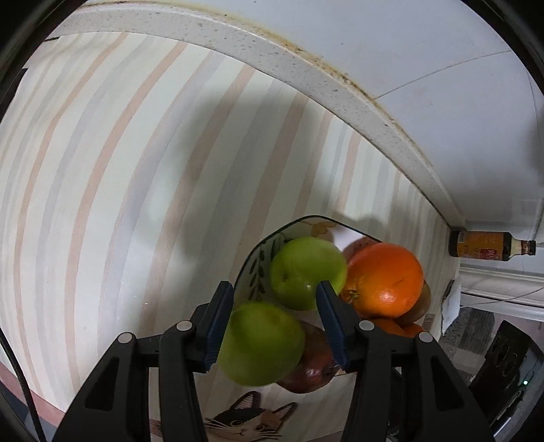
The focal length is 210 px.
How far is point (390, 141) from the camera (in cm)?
21.6
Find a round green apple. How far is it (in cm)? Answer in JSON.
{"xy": [306, 261], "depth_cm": 13.2}
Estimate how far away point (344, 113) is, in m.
0.201
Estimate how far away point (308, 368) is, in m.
0.121
